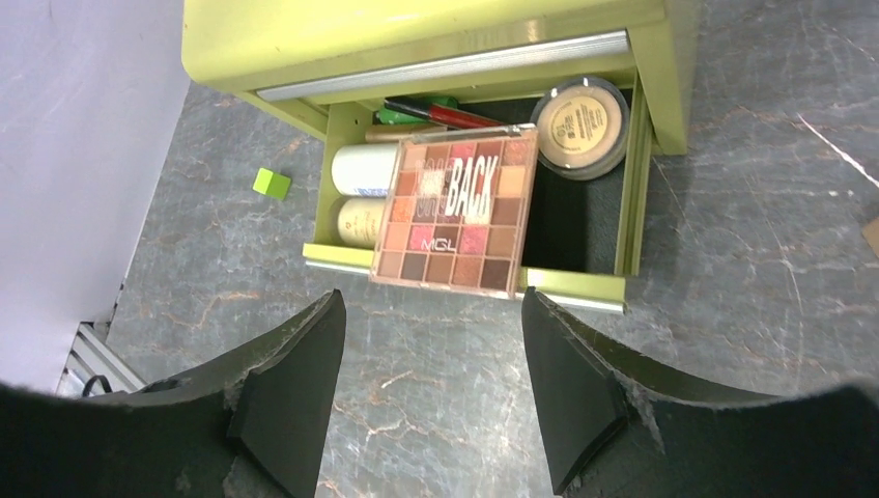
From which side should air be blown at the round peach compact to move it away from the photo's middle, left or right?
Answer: left
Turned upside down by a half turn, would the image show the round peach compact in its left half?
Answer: yes
